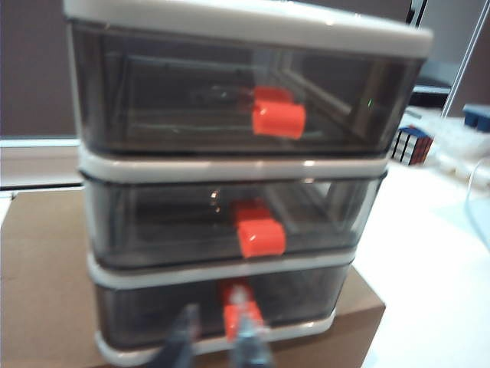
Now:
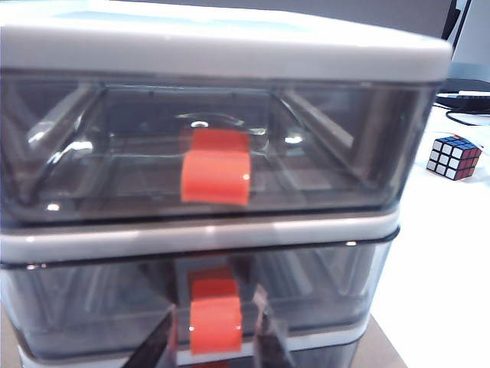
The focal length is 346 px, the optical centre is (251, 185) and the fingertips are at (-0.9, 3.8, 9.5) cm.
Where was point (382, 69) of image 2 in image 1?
[386, 48]
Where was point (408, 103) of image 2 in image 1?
[400, 74]
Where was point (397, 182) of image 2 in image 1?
[387, 137]
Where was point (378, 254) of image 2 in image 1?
[370, 190]
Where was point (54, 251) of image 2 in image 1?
[151, 174]
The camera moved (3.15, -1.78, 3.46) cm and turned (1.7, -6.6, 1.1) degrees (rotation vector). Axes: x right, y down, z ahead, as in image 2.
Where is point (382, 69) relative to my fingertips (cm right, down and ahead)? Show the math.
Match in image 1: (386, 48)
Lens distortion: small
Without the rotation = (386, 48) rotated by (-1.7, 6.6, -1.1) degrees = (430, 50)
Parallax in x = 430 - 382 = 48 px
Pixels from centre = 430 - 251 = 179 px
Depth = (focal length * move right - pixels from centre * move ahead) / parallax = (346 * 3.15 - 179 * 3.46) / 48 = (1089.9 - 619.34) / 48 = 470.56 / 48 = 9.8 cm
Right of the camera = (x - centre x) * depth / focal length = (382 - 251) * 9.8 / 346 = 3.7 cm
Down from the camera = (y - centre y) * depth / focal length = (69 - 185) * 9.8 / 346 = -3.3 cm
From the fingertips = (right, down, depth) - fingertips = (3.7, -3.3, 9.8) - (-0.9, 3.8, 9.5) = (4.6, -7.1, 0.3) cm
Between the fingers? no
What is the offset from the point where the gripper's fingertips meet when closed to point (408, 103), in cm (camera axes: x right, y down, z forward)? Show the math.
Match in image 1: (400, 74)
Lens distortion: small
Without the rotation = (400, 74) rotated by (-1.7, 6.6, -1.1) degrees = (446, 76)
Parallax in x = 446 - 408 = 38 px
Pixels from centre = 446 - 251 = 195 px
Depth = (focal length * move right - pixels from centre * move ahead) / parallax = (346 * 3.15 - 195 * 3.46) / 38 = (1089.9 - 674.7) / 38 = 415.2 / 38 = 10.9 cm
Right of the camera = (x - centre x) * depth / focal length = (408 - 251) * 10.9 / 346 = 4.9 cm
Down from the camera = (y - centre y) * depth / focal length = (103 - 185) * 10.9 / 346 = -2.6 cm
From the fingertips = (right, down, depth) - fingertips = (4.9, -2.6, 10.9) - (-0.9, 3.8, 9.5) = (5.8, -6.4, 1.4) cm
Between the fingers? no
